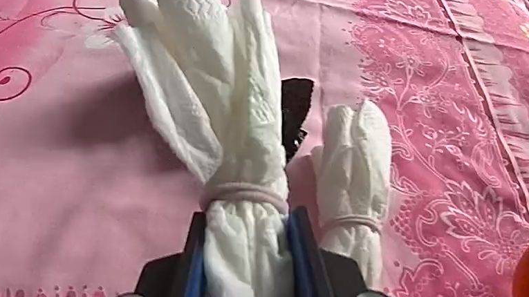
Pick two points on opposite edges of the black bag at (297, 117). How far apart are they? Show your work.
Real size: about 5.1 cm
Endpoints: (297, 77), (297, 151)
Apparent size = 151 - 77 = 74 px
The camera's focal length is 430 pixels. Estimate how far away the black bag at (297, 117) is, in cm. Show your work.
Depth = focal length * real size / apparent size = 430 * 5.1 / 74 = 29.6 cm
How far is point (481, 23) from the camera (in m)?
0.433
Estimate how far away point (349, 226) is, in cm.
20.0
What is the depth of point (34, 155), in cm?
24.0
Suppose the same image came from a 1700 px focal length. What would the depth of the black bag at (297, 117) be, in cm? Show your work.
Depth = focal length * real size / apparent size = 1700 * 5.1 / 74 = 117.2 cm
